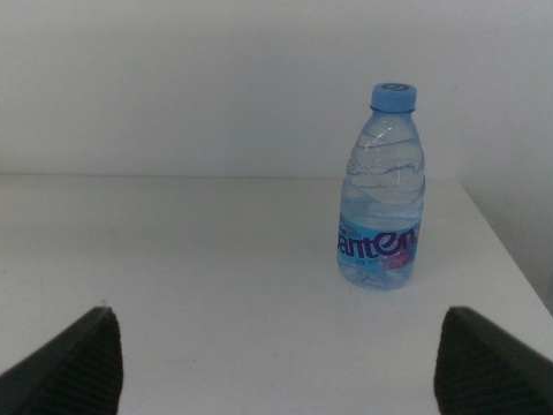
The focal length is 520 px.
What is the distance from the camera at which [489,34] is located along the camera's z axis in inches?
22.35

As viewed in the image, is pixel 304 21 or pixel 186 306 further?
pixel 304 21

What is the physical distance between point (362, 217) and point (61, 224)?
31.6 cm

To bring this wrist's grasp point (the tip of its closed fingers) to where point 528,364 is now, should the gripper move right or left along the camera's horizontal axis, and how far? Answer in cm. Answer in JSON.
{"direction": "right", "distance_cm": 4.1}

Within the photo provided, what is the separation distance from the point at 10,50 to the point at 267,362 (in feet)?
1.520

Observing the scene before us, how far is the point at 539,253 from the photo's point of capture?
69.3 cm

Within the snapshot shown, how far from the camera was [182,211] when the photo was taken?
571 millimetres

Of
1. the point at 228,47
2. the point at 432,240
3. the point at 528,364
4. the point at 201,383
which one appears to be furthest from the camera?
the point at 228,47

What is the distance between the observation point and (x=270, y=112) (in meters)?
0.613

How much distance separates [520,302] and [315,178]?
28.6 centimetres

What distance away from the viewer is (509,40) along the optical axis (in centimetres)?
57.1

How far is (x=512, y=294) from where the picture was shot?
0.453 m

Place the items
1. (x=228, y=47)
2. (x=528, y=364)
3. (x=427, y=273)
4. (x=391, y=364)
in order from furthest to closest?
(x=228, y=47) > (x=427, y=273) > (x=391, y=364) > (x=528, y=364)

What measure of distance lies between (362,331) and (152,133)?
0.361m

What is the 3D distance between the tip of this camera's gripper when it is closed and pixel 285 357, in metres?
0.272

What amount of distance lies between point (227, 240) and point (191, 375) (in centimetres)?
18.0

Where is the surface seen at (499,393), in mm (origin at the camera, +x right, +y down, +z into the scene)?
(39, 33, 94)

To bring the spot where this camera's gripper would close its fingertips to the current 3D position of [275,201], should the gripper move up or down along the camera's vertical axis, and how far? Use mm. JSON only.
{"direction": "up", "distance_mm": 39}

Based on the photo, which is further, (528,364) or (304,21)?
(304,21)

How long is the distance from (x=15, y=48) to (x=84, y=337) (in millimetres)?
587

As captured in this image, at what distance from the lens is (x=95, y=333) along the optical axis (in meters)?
0.099

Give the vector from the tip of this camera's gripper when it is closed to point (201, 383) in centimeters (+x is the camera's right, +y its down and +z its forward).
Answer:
(-5.2, 8.8, 23.5)

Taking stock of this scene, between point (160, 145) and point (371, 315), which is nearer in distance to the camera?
point (371, 315)

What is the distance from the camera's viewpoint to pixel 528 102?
0.601m

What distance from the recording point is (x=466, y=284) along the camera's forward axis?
0.465m

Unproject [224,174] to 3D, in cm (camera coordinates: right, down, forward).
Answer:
(-6.6, -4.1, 65.4)

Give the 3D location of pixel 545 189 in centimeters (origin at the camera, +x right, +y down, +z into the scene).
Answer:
(32.5, -2.2, 65.1)
